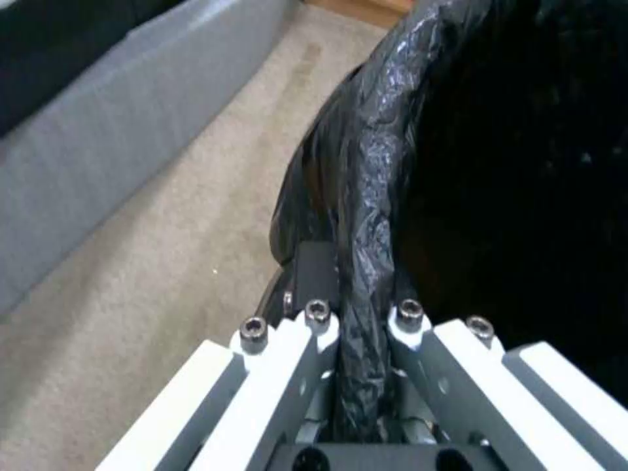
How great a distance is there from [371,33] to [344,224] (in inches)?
41.57

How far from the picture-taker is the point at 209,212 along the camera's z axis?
0.58m

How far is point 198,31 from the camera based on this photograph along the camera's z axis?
1.823 feet

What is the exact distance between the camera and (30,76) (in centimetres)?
34.6

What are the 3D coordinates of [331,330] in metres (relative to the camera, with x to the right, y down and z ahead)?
(0.005, 0.020, 0.093)

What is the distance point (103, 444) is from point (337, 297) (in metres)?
0.42

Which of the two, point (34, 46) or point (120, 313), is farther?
point (120, 313)

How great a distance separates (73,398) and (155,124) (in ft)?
1.08

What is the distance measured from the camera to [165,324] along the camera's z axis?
0.47m

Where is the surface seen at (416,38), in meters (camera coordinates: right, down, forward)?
(0.036, -0.053, 0.113)

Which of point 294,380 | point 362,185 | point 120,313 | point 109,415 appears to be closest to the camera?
point 294,380

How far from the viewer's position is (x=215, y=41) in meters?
0.60

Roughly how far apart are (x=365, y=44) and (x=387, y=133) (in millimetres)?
984

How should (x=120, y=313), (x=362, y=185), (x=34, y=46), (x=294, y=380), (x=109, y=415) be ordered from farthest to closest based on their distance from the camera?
(x=120, y=313) > (x=109, y=415) > (x=34, y=46) > (x=362, y=185) > (x=294, y=380)

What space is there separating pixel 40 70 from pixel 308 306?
1.401 feet

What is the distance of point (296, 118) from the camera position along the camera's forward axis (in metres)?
0.76

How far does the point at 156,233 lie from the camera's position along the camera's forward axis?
53.7cm

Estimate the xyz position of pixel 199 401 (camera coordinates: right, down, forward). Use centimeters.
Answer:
(-2.5, 2.6, 6.8)

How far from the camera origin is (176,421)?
0.211 feet

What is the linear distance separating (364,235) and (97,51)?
47.3cm

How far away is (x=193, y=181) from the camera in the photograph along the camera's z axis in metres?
0.61

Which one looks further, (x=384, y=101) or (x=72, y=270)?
(x=72, y=270)

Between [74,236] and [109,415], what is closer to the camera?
[109,415]
